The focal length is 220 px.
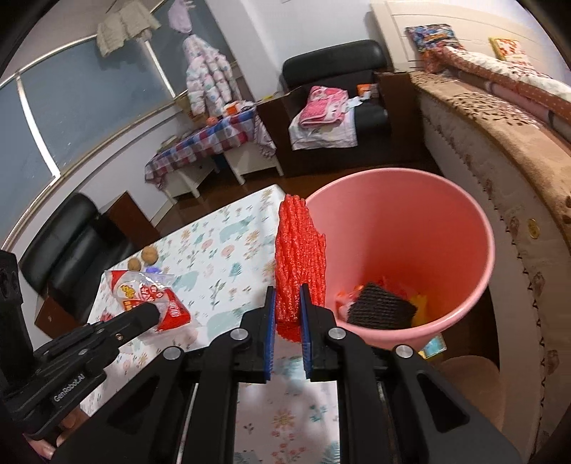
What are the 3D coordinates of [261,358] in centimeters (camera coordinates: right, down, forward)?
(-0.9, 4.3, 6.8)

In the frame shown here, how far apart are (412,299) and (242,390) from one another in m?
0.314

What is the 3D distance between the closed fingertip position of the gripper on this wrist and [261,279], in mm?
135

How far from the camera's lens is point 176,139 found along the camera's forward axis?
1.801 meters

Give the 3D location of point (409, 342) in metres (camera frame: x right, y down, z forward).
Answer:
(0.086, 0.075, 0.124)

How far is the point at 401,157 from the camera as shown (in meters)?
1.095

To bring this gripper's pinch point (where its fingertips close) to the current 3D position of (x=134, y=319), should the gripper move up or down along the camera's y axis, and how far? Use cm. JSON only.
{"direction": "down", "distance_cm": 2.2}

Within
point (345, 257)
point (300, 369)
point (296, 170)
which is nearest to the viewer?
point (300, 369)

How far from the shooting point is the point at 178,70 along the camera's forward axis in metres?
1.680

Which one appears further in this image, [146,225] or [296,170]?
[296,170]

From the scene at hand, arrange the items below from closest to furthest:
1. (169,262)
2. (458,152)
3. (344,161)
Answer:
1. (169,262)
2. (458,152)
3. (344,161)

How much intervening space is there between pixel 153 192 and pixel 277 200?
2.010 m

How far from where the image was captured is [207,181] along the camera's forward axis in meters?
2.110

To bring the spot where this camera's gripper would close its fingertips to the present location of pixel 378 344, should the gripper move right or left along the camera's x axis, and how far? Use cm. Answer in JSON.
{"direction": "right", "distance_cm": 6.5}

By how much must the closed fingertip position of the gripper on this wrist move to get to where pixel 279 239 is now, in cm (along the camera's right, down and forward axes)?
(-0.5, -3.4, 0.4)

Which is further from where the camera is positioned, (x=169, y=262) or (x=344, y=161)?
(x=344, y=161)

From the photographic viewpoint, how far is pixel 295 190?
4.455 ft

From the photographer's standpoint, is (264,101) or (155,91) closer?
(264,101)

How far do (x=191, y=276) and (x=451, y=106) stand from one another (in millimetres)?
882

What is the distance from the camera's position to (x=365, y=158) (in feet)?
3.847

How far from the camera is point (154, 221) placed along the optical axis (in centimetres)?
187.2

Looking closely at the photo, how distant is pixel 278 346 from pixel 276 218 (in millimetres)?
194

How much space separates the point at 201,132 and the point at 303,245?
1601 millimetres

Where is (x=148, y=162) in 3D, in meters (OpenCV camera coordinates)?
(-1.333, -0.703, 1.742)

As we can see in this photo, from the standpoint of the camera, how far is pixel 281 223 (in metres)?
0.139

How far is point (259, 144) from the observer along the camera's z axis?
1308 millimetres

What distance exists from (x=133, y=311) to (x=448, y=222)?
33.5 cm
